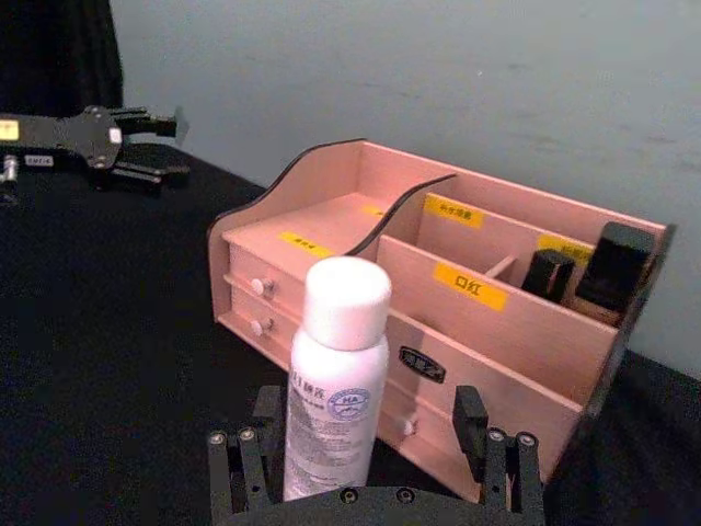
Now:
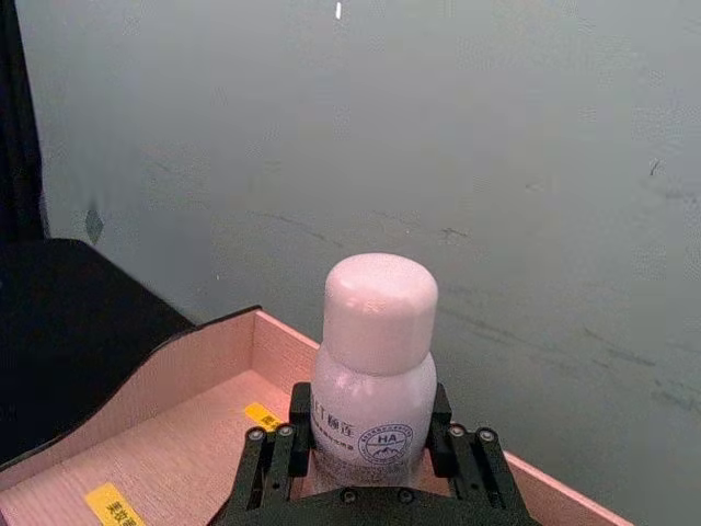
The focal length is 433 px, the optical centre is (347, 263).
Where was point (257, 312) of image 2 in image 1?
[363, 142]
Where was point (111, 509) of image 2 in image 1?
[297, 240]
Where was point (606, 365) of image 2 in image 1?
[638, 150]
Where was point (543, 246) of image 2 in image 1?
[592, 63]
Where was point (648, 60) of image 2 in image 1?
out of view
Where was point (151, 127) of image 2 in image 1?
[239, 23]
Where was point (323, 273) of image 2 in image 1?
[405, 124]
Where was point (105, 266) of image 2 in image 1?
[194, 160]
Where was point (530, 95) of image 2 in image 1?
out of view
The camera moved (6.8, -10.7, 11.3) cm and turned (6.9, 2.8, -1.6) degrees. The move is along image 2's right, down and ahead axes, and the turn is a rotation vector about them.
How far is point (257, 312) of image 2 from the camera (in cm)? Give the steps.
Same point in image 1: (363, 142)
Lens distortion: small
Corrected for the turn = (363, 142) rotated by (-6.9, -2.8, 1.6) degrees = (344, 197)
Disparity in y = 197 - 312 = -115 px
Pixels from centre = 197 - 263 = -66 px
Depth = (focal length · move down - pixels from centre · move ahead) / disparity = (433 · (-10.7) - (-66) · 11.3) / (-115) = (-4633.1 - (-745.8)) / (-115) = -3887.3 / (-115) = 33.8 cm
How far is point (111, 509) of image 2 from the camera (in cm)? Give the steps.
Same point in image 1: (297, 240)
Lens distortion: small
Corrected for the turn = (297, 240) rotated by (-6.9, -2.8, 1.6) degrees = (275, 291)
Disparity in y = 291 - 509 = -218 px
Pixels from centre = 291 - 263 = 28 px
Depth = (focal length · move down - pixels from centre · move ahead) / disparity = (433 · (-10.7) - 28 · 11.3) / (-218) = (-4633.1 - 316.4) / (-218) = -4949.5 / (-218) = 22.7 cm
